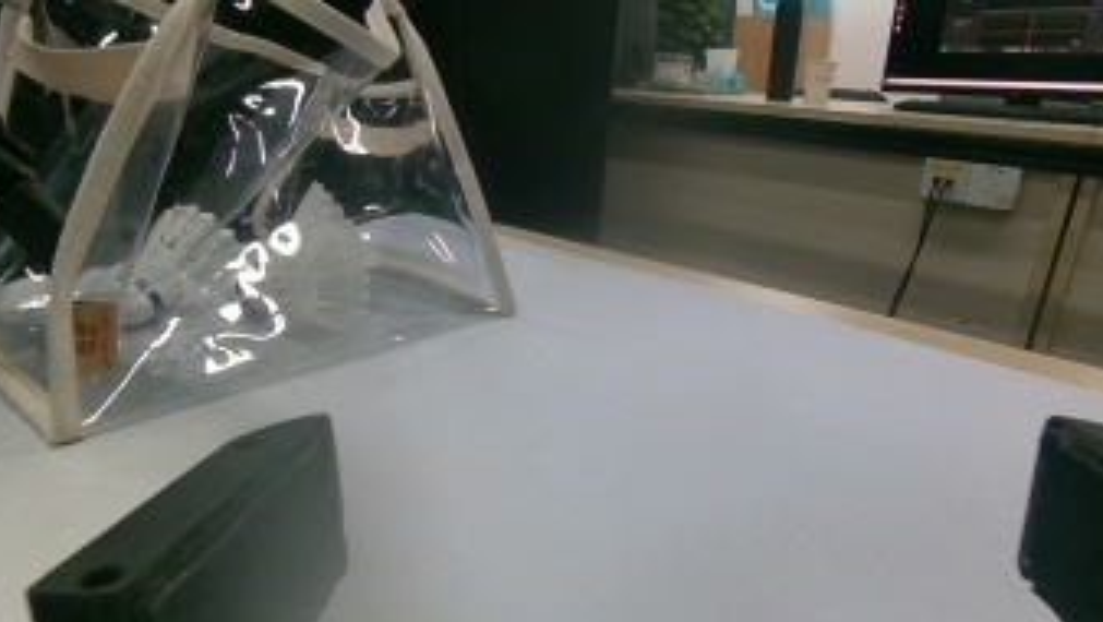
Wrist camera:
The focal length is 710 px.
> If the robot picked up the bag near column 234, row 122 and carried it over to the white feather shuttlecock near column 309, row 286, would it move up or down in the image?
down
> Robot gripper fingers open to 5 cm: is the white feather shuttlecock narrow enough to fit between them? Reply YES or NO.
NO.
